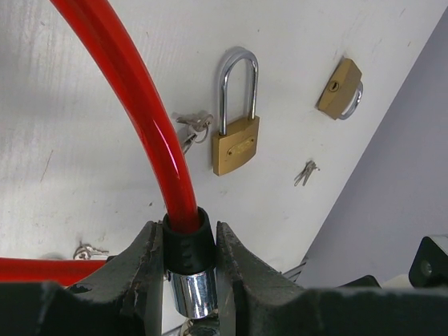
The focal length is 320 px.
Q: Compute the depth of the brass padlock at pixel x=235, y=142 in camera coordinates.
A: 30.2 cm from the camera.
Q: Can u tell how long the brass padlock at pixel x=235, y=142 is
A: That's around 11.5 cm.
